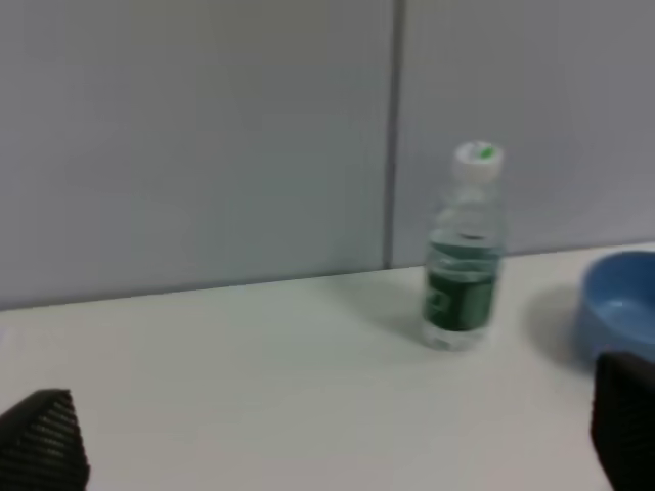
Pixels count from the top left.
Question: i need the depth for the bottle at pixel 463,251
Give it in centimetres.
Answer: Roughly 45.8 cm.

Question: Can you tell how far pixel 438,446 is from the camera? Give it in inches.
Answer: It's about 16.8 in away.

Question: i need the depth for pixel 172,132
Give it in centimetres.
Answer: 52.3 cm, roughly.

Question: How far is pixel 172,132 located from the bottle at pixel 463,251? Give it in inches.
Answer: 10.2 in or so.

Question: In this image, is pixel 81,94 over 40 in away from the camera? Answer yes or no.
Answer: no

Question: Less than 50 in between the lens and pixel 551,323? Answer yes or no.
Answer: yes

